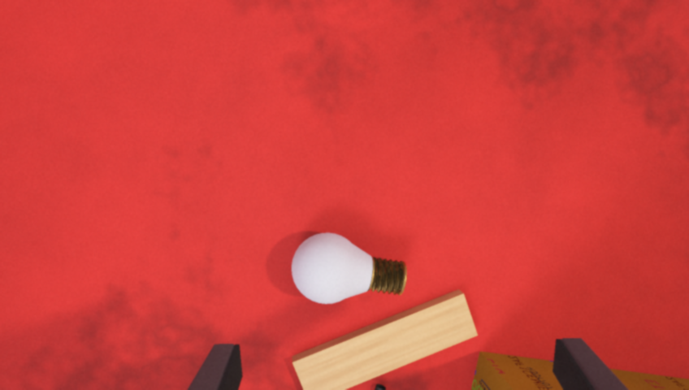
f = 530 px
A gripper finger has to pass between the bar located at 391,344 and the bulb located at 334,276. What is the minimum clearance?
0.6 inches
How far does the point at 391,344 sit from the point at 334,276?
2.0 inches
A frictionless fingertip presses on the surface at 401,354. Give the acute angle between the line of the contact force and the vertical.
0 degrees
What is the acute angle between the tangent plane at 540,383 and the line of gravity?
0 degrees
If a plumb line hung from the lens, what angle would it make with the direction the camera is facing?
11 degrees
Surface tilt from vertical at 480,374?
0 degrees
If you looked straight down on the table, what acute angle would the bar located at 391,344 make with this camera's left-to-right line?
20 degrees
